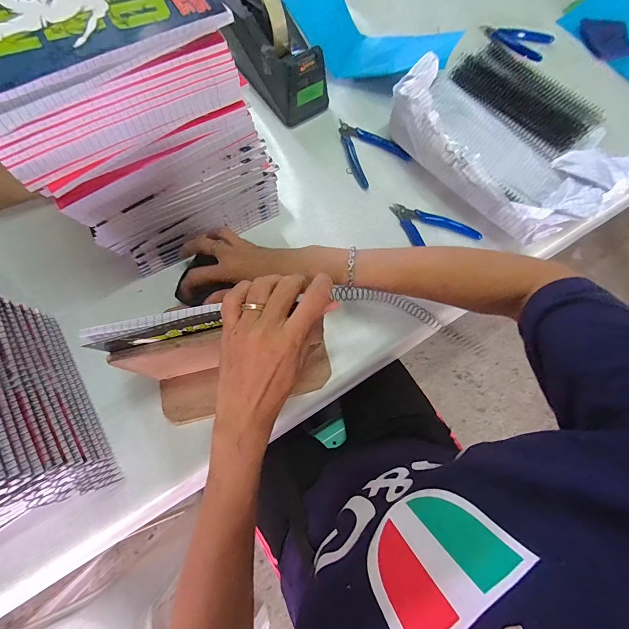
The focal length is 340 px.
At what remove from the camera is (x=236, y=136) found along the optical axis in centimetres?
35.5

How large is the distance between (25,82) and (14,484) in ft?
0.969

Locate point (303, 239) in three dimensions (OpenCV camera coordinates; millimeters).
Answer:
(-15, -103, 476)

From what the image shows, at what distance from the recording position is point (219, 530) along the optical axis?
0.894 ft

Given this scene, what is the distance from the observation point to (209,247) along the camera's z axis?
1.312 feet

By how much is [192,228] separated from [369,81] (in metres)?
0.364

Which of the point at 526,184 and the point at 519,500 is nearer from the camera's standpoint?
the point at 519,500

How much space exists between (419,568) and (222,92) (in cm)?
40.8

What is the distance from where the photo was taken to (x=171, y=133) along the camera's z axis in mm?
310

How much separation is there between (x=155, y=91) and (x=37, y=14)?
90mm

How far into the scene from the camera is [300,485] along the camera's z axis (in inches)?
19.34

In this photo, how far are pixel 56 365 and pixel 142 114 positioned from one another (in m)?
0.280

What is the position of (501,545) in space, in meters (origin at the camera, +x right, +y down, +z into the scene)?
(0.121, 0.150, 0.222)

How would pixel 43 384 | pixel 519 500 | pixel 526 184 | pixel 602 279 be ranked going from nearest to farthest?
pixel 519 500 → pixel 43 384 → pixel 526 184 → pixel 602 279

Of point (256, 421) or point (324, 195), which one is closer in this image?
point (256, 421)

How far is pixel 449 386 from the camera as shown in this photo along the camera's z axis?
114.9cm

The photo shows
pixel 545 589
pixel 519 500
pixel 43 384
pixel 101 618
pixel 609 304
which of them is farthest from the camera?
pixel 101 618

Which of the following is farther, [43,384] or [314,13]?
[314,13]

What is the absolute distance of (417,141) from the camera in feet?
1.488

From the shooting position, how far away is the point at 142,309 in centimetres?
43.7

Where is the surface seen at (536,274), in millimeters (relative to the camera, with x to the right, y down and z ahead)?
(204, -36, 316)

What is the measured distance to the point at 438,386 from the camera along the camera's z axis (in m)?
1.134

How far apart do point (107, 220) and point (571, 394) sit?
1.449ft
